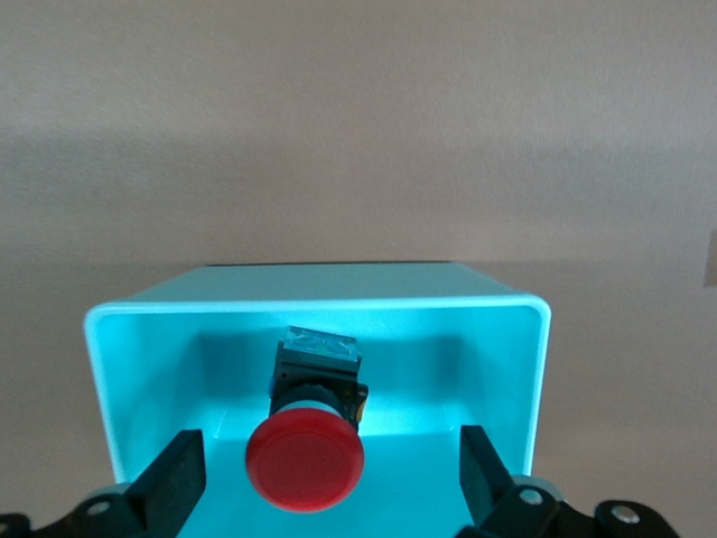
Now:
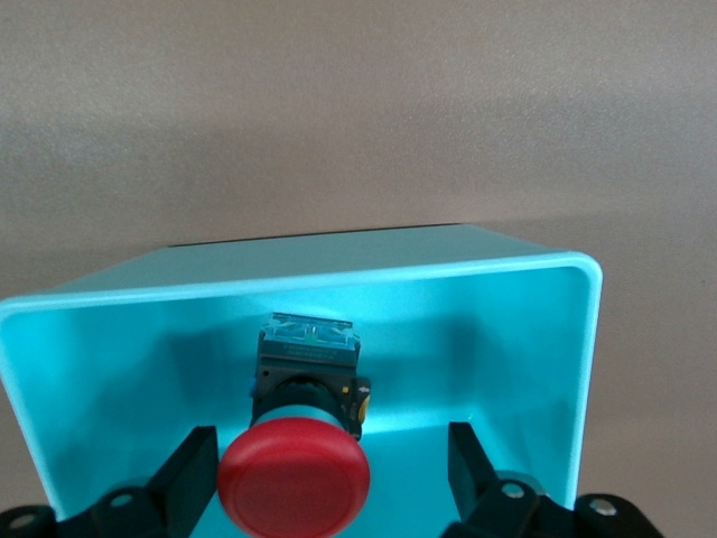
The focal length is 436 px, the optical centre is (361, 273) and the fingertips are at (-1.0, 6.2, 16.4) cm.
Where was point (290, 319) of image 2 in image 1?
[304, 333]
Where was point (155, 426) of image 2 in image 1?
[185, 412]
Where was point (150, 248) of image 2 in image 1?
[192, 266]
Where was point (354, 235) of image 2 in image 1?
[362, 267]
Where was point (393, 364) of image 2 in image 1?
[388, 375]
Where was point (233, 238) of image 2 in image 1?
[261, 262]
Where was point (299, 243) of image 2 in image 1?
[317, 271]
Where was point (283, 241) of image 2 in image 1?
[303, 268]
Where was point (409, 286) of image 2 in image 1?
[405, 311]
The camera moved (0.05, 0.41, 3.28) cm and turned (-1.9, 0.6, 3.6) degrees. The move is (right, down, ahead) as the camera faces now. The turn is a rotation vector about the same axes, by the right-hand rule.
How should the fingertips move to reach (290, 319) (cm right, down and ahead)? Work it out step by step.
Same point in image 1: (304, 333)
Lens distortion: small
With the camera's turn undone = (304, 333) rotated by (1.9, -0.6, -3.6) degrees = (303, 322)
Parallax in x = 303 - 290 = 13 px
Pixels from centre = 303 - 361 = -58 px
Depth = (focal length · move right - pixels from centre · move ahead) / parallax = (436 · 0.05 - (-58) · 3.28) / 13 = (21.8 - (-190.24)) / 13 = 212.04 / 13 = 16.3 cm
Right of the camera = (x - centre x) · depth / focal length = (290 - 361) · 16.3 / 436 = -2.7 cm
Down from the camera = (y - centre y) · depth / focal length = (319 - 273) · 16.3 / 436 = 1.7 cm
From the fingertips = (right, down, depth) - fingertips = (-2.7, 1.7, 16.3) - (-1.0, 6.2, 16.4) = (-1.7, -4.5, -0.1) cm
Between the fingers? no
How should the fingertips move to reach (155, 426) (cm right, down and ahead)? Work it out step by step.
Same point in image 1: (185, 412)
Lens distortion: small
With the camera's turn undone = (185, 412) rotated by (1.9, -0.6, -3.6) degrees = (190, 408)
Parallax in x = 190 - 155 = 35 px
Pixels from centre = 190 - 361 = -171 px
Depth = (focal length · move right - pixels from centre · move ahead) / parallax = (436 · 0.05 - (-171) · 3.28) / 35 = (21.8 - (-560.88)) / 35 = 582.68 / 35 = 16.6 cm
Right of the camera = (x - centre x) · depth / focal length = (155 - 361) · 16.6 / 436 = -7.8 cm
Down from the camera = (y - centre y) · depth / focal length = (426 - 273) · 16.6 / 436 = 5.8 cm
From the fingertips = (right, down, depth) - fingertips = (-7.8, 5.8, 16.6) - (-1.0, 6.2, 16.4) = (-6.8, -0.4, 0.2) cm
Between the fingers? no
